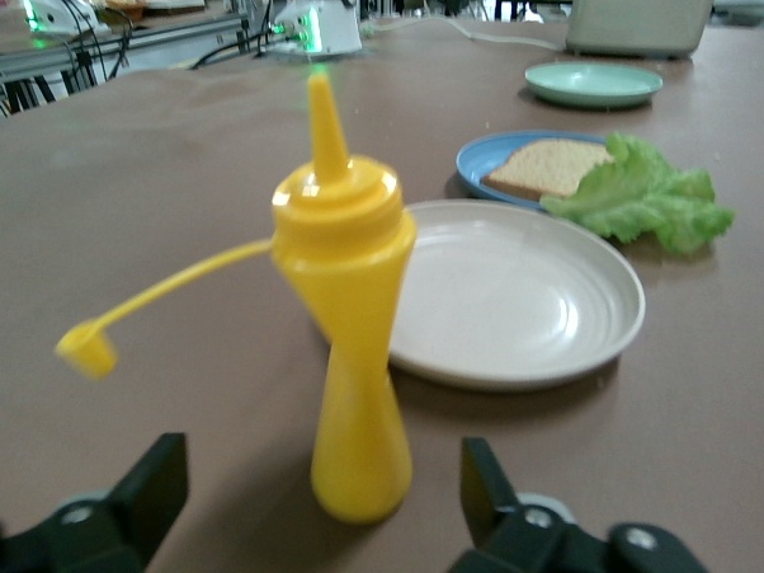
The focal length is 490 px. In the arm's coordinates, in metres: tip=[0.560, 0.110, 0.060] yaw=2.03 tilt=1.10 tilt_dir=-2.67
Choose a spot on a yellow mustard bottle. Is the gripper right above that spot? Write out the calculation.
Yellow mustard bottle: pixel (345, 344)
Spot straight below the gripper: (340, 549)
Offset right in the picture ~ 0.007 m
Offset up in the picture ~ 0.014 m
Picture right, in the arm's axes = (cos(yaw), sin(yaw)) = (cos(2.03), sin(2.03)) = (-0.443, 0.896)
Picture up, in the arm's axes = (-sin(yaw), cos(yaw)) = (-0.896, -0.443)
Move = offset right * picture right + offset up * picture up = 0.007 * (-0.443, 0.896) + 0.014 * (-0.896, -0.443) = (-0.016, 0.000) m
Goal = tip + move = (0.560, 0.110) + (-0.016, 0.000) = (0.544, 0.110) m
Length of the move = sqrt((-0.016)**2 + 0.000**2) = 0.016 m
Lined up (within 0.02 m)? 0.016 < 0.02, so yes
